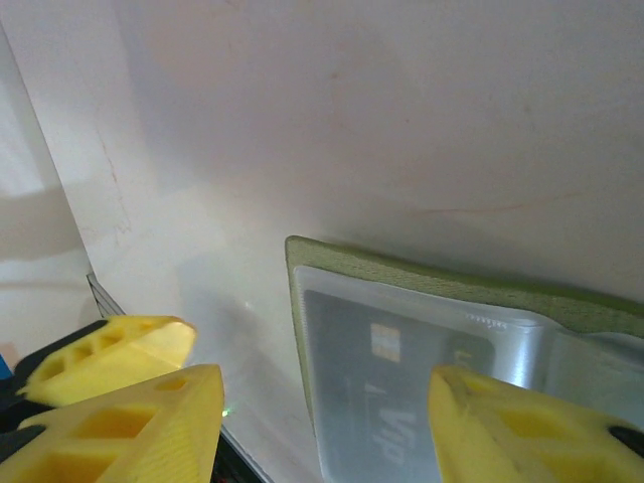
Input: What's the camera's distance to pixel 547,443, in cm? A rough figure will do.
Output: 6 cm
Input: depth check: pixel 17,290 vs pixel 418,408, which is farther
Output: pixel 17,290
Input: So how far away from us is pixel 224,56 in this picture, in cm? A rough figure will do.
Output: 14 cm
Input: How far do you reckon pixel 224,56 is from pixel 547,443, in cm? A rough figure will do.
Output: 14 cm
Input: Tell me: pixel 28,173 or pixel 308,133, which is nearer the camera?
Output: pixel 308,133
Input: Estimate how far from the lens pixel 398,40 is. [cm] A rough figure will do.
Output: 9 cm
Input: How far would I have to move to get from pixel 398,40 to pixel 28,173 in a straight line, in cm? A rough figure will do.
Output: 53 cm
